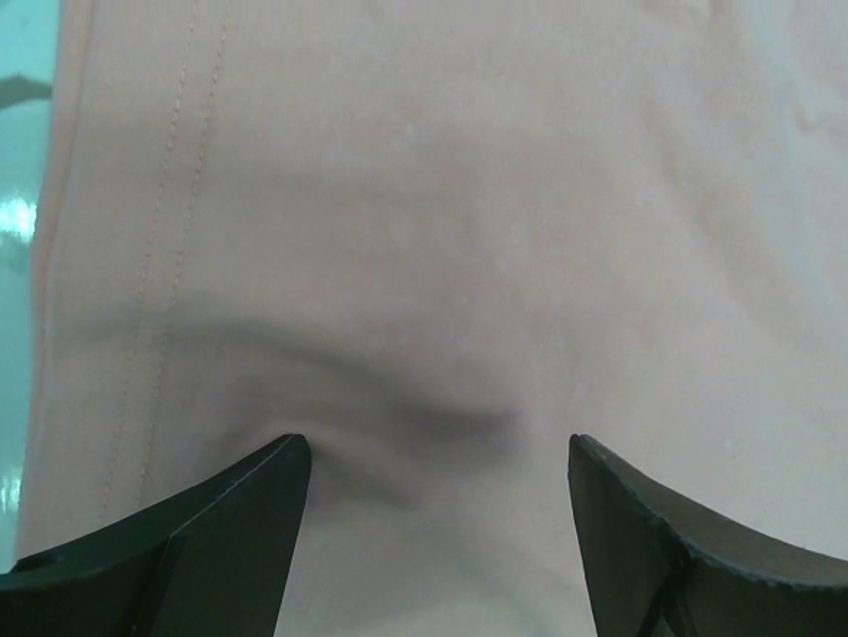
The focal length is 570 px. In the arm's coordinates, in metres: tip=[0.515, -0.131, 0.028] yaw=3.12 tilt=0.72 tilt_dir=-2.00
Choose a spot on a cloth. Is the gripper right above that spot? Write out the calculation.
Cloth: pixel (436, 239)
Spot straight below the gripper: (420, 428)
Error right in the picture ~ 0.004 m
Error up in the picture ~ 0.053 m
Picture right, in the arm's axes = (cos(yaw), sin(yaw)) = (cos(3.12), sin(3.12)) = (-1.000, 0.022)
Picture up, in the arm's axes = (-sin(yaw), cos(yaw)) = (-0.022, -1.000)
Move = error right * picture right + error up * picture up = 0.004 * (-1.000, 0.022) + 0.053 * (-0.022, -1.000) = (-0.005, -0.053) m
Target = tip + move = (0.515, -0.131) + (-0.005, -0.053) = (0.510, -0.184) m
Length of the move = sqrt((-0.005)**2 + (-0.053)**2) = 0.053 m
Lined up (within 0.02 m)? 0.053 >= 0.02, so no
